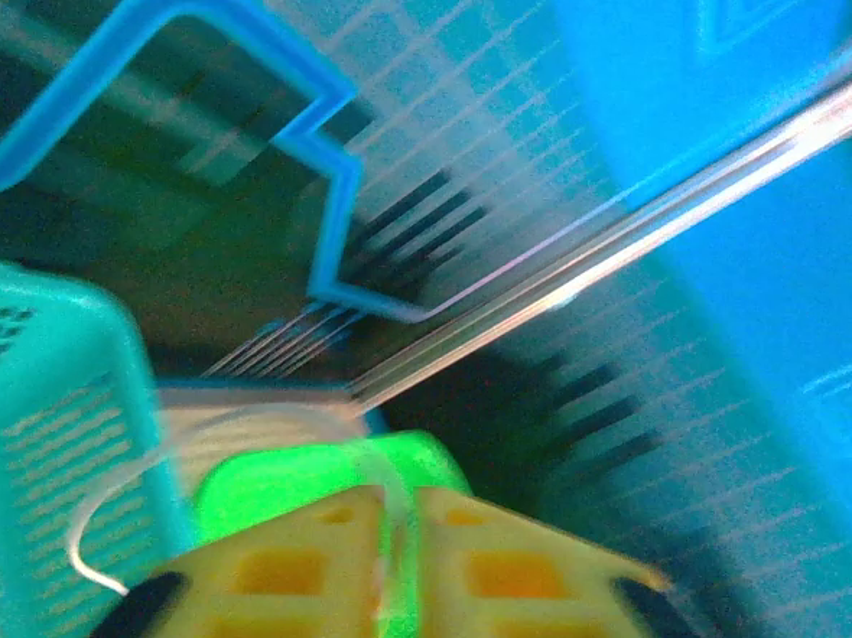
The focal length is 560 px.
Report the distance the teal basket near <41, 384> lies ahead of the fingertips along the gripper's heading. 20.1 centimetres.
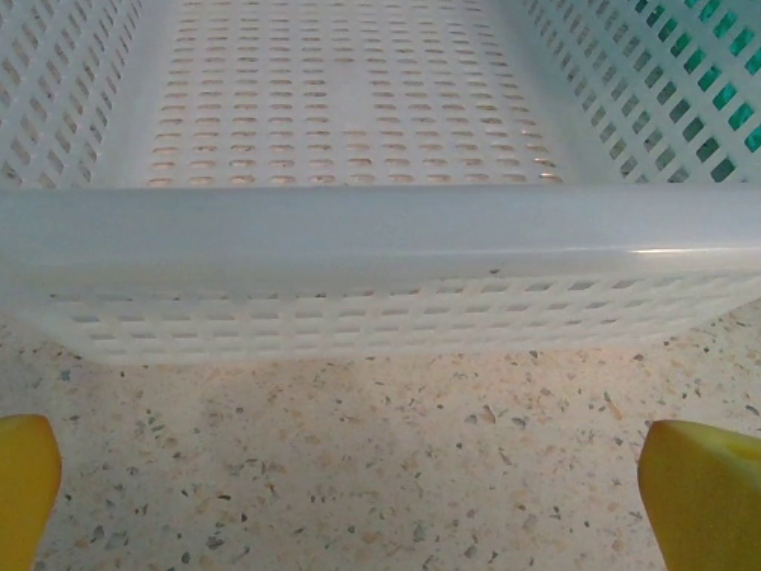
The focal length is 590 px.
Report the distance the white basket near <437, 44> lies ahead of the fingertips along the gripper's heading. 25.1 centimetres.
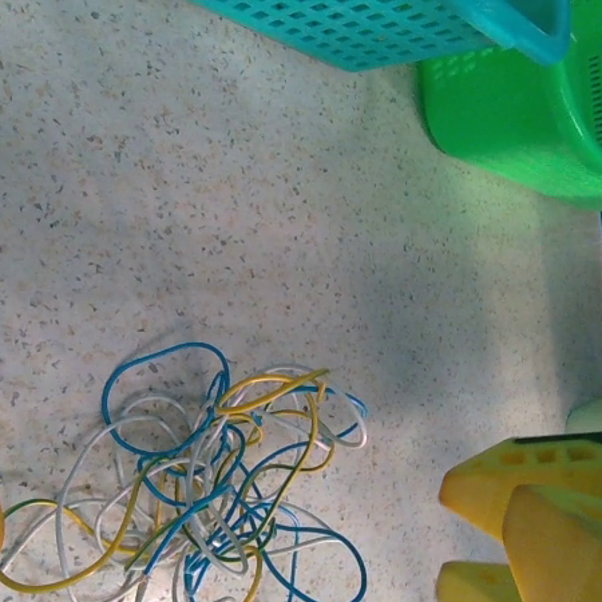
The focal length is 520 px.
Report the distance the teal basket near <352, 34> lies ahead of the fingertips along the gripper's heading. 21.4 centimetres.
